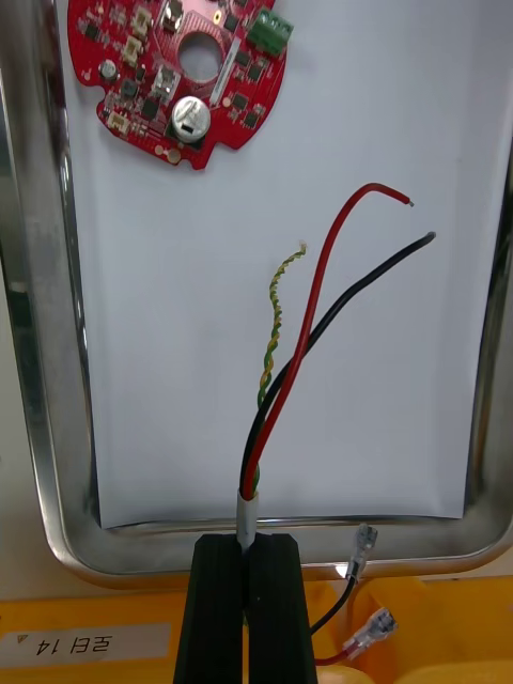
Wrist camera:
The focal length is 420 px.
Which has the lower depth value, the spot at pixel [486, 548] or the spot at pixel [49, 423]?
spot at pixel [49, 423]
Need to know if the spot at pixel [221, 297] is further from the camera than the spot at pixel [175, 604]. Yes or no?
No.
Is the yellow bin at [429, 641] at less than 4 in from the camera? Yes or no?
No.
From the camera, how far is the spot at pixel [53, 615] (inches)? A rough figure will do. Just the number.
10
